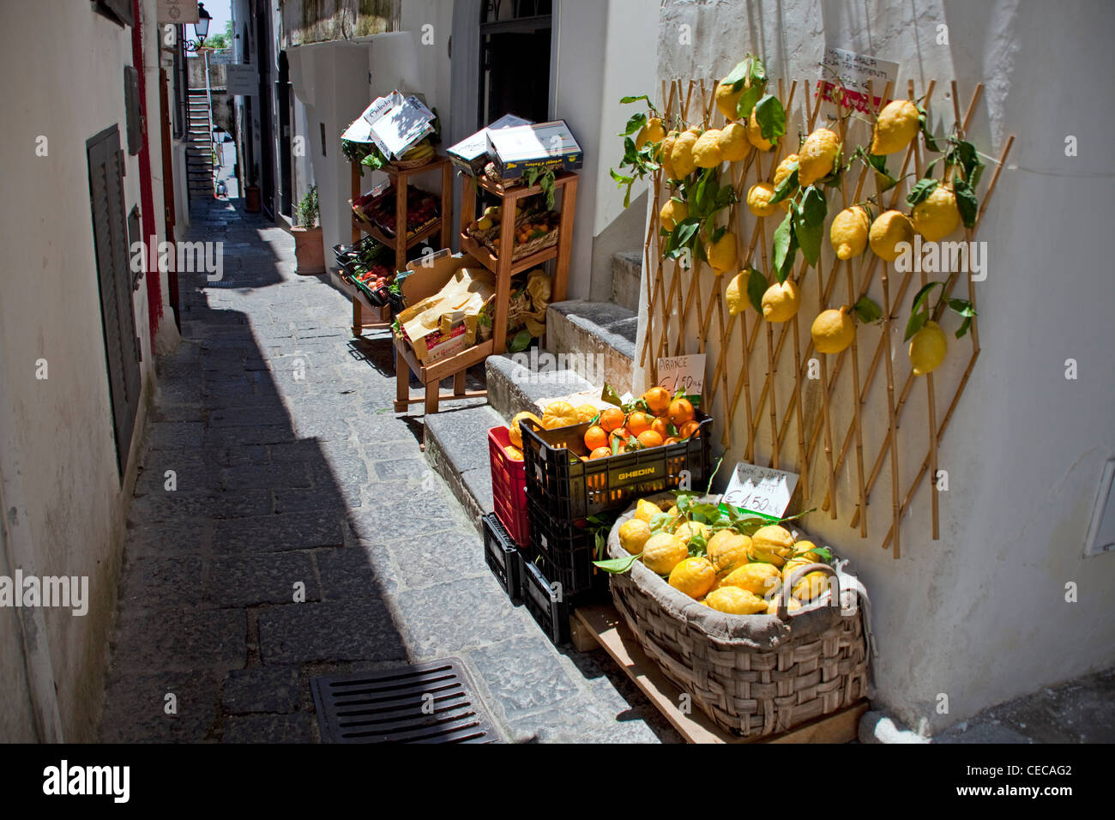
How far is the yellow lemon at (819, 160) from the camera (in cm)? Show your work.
Edge pixels: (830, 130), (802, 186)
Physical size ≈ 20.2 cm
Size in pixels = sqrt((830 - 802)^2 + (186 - 130)^2) = 63 px
Focal length ≈ 970 px
Depth = focal length * physical size / size in pixels = 970 * 20.2 / 63 = 311.0 cm
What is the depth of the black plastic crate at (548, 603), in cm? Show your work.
Edge pixels: (531, 560), (560, 645)
Physical size ≈ 38.0 cm
Size in pixels = sqrt((560 - 531)^2 + (645 - 560)^2) = 90 px
Depth = focal length * physical size / size in pixels = 970 * 38.0 / 90 = 409.6 cm
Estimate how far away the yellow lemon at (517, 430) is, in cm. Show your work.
Edge pixels: (539, 416), (512, 444)
Physical size ≈ 18.4 cm
Size in pixels = sqrt((539 - 512)^2 + (444 - 416)^2) = 39 px
Depth = focal length * physical size / size in pixels = 970 * 18.4 / 39 = 457.6 cm
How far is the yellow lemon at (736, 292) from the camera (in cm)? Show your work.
Edge pixels: (737, 273), (739, 314)
Physical size ≈ 15.2 cm
Size in pixels = sqrt((739 - 737)^2 + (314 - 273)^2) = 41 px
Depth = focal length * physical size / size in pixels = 970 * 15.2 / 41 = 359.6 cm
